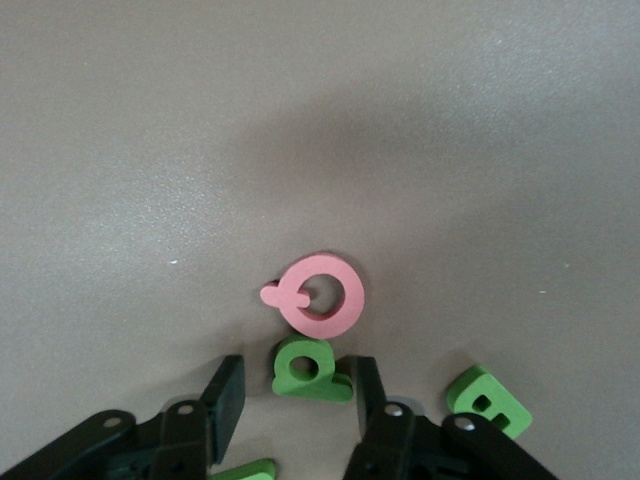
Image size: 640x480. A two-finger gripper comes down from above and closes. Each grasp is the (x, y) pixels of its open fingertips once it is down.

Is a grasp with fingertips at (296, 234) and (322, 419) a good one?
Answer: Yes

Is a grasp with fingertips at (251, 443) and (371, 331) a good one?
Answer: No

